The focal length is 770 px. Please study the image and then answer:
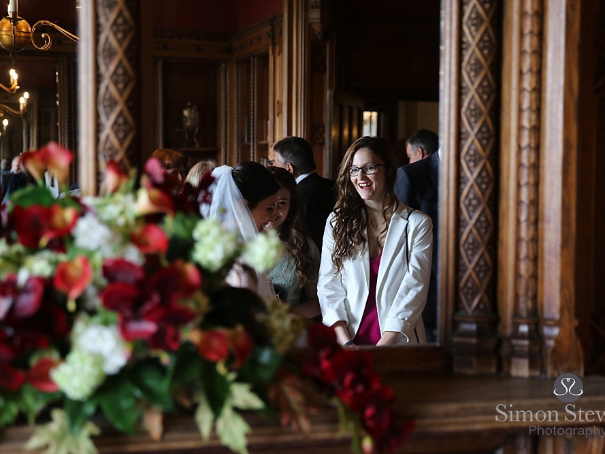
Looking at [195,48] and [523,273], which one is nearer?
[523,273]

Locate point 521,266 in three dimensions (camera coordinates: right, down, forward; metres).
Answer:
(0.51, 0.09, 1.81)

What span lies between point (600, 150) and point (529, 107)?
288mm

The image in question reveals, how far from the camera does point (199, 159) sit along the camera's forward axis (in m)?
8.14

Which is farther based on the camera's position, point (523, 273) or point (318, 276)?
point (318, 276)

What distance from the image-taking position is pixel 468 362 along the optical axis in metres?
1.84

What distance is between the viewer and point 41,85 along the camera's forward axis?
23.8 feet

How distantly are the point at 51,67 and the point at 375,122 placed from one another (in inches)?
122

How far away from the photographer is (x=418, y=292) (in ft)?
9.13

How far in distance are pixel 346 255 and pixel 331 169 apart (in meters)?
3.37

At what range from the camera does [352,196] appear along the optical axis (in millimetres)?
3063

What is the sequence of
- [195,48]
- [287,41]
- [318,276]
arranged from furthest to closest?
[195,48] → [287,41] → [318,276]

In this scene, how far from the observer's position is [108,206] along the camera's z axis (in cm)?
137

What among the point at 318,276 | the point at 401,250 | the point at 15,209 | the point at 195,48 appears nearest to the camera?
the point at 15,209

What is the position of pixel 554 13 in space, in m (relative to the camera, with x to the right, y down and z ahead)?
(0.57, -0.49, 1.76)

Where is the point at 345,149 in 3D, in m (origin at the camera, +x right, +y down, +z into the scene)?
(0.35, -0.63, 6.30)

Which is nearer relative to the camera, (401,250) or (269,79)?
(401,250)

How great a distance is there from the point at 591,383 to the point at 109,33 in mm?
1314

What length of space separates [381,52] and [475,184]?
5.00 metres

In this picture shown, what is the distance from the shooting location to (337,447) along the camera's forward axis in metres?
1.64

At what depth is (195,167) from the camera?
3.78 meters

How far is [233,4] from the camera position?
7917 millimetres

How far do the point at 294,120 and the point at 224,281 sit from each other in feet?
16.2
